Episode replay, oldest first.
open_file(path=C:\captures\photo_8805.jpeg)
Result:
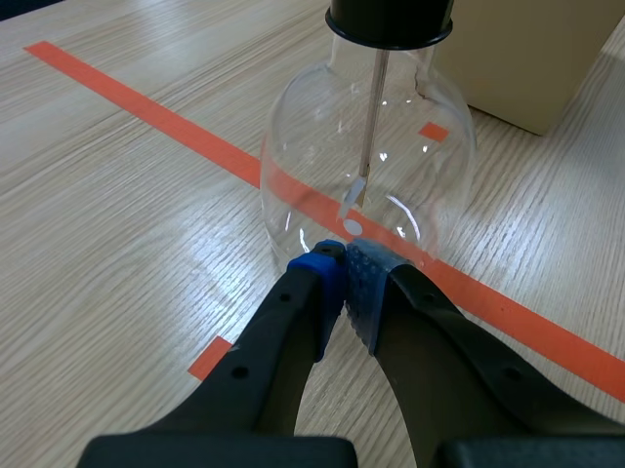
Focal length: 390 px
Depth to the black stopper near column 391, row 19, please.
4.3 inches from the camera.
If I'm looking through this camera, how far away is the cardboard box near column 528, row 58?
Maybe 9.8 inches.
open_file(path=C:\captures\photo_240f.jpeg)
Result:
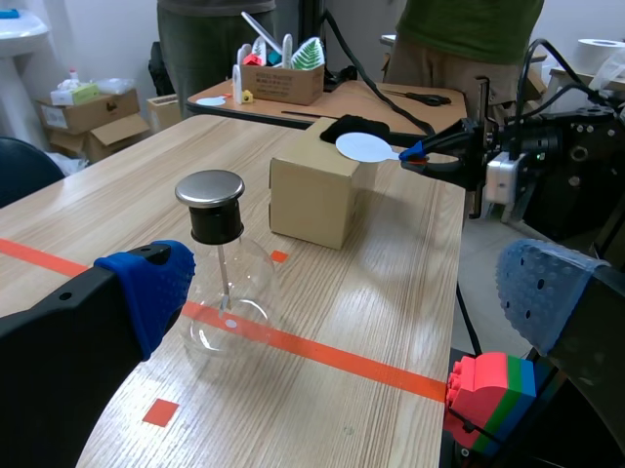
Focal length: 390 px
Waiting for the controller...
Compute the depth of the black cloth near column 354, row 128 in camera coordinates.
20.5 inches.
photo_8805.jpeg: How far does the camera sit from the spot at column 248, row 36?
Somewhere near 13.7 inches.
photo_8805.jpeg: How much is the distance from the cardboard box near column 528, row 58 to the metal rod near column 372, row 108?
About 7.4 inches.
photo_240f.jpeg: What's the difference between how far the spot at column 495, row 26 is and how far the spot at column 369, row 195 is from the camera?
Just about 17.7 inches.
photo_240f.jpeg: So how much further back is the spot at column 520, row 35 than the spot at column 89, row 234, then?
That's about 22.9 inches.
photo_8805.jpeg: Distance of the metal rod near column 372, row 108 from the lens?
5.0 inches, roughly.
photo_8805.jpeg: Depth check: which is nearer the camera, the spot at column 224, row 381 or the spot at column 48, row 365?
The spot at column 224, row 381 is closer to the camera.
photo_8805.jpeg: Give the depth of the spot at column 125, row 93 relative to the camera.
It's 11.3 inches away.
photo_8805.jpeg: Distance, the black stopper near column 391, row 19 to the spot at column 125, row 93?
Roughly 9.8 inches in a straight line.
